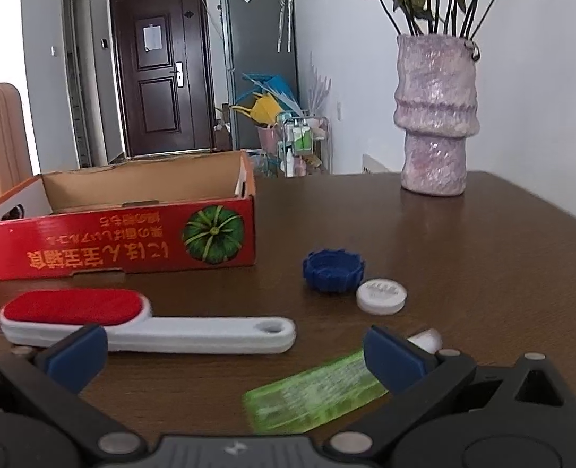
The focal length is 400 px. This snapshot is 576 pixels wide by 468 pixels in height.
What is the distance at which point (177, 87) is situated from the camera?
4396 millimetres

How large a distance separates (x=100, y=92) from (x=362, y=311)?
4252 millimetres

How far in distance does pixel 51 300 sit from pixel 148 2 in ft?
15.85

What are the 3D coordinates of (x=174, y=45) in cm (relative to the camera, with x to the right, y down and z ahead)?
(-129.9, -225.5, 419.7)

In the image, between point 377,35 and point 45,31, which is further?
point 45,31

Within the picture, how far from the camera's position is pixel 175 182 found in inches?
22.03

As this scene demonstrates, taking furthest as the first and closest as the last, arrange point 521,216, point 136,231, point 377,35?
1. point 377,35
2. point 521,216
3. point 136,231

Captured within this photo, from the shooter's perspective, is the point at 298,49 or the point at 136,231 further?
the point at 298,49

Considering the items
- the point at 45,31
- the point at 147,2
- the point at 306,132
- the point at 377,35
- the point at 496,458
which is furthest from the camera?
the point at 147,2

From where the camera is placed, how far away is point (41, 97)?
8.015 ft

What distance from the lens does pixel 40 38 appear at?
2327 mm

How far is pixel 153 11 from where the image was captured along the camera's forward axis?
398.3cm

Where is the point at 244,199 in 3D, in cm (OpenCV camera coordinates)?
(-3.8, -3.1, 35.3)

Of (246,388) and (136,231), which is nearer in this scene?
(246,388)

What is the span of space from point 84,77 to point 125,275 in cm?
398.8

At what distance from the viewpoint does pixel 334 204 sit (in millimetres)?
542

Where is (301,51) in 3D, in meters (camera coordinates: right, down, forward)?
(0.127, -1.302, 2.629)

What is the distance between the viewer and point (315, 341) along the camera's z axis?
27.4cm

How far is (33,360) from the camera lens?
0.08 m

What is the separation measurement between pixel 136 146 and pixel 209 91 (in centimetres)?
115.1

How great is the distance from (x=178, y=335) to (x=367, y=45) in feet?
4.66

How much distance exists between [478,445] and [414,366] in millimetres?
44

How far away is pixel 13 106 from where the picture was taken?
0.52m
